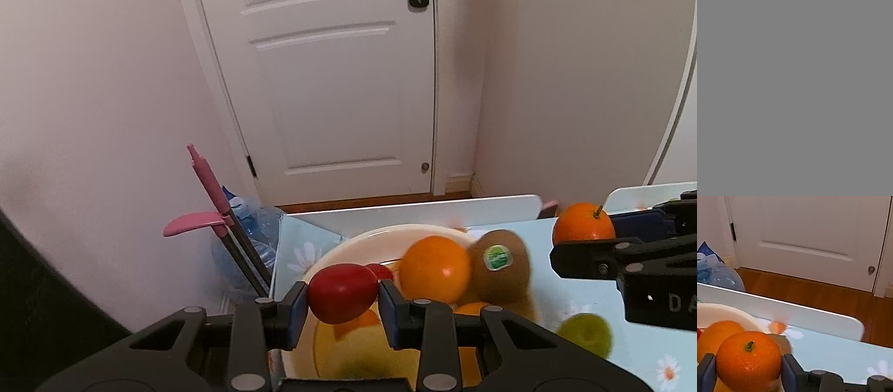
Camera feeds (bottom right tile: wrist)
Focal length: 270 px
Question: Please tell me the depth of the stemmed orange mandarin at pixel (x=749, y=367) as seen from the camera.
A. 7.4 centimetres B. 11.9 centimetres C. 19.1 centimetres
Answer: B. 11.9 centimetres

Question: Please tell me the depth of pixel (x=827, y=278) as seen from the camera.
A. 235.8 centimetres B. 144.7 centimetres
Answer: B. 144.7 centimetres

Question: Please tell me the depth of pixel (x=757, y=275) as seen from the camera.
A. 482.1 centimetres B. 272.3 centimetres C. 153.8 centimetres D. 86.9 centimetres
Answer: C. 153.8 centimetres

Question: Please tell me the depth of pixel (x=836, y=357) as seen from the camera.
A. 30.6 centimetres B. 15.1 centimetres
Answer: A. 30.6 centimetres

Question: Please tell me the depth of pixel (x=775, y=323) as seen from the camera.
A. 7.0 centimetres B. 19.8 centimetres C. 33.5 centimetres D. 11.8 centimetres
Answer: C. 33.5 centimetres

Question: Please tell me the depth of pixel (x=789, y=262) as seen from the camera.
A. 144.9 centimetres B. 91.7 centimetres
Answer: A. 144.9 centimetres

